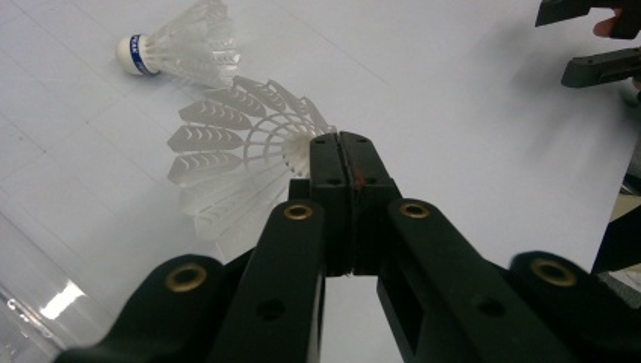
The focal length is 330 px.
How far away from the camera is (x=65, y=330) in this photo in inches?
7.36

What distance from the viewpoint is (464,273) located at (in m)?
0.06

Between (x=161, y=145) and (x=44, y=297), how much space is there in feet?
0.42

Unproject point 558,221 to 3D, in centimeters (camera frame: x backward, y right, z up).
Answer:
(-35.5, 25.9, -4.4)

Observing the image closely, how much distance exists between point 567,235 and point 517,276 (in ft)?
1.21

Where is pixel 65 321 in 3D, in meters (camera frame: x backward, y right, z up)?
(-0.189, -0.148, -0.081)

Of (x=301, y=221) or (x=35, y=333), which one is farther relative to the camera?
(x=35, y=333)

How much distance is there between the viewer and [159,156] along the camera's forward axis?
26.5 centimetres

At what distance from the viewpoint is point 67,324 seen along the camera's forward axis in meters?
0.19

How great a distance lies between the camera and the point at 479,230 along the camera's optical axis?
13.39 inches

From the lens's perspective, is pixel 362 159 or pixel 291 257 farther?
pixel 362 159

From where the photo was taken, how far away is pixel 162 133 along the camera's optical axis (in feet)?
0.91

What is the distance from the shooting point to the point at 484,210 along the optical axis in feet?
1.14

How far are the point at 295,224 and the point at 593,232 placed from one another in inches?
16.27

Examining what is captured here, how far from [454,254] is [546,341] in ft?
0.07

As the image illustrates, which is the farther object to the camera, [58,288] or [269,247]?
[58,288]

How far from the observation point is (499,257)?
33.3 centimetres

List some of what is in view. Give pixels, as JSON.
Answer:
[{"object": "shuttlecock", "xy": [179, 46]}]
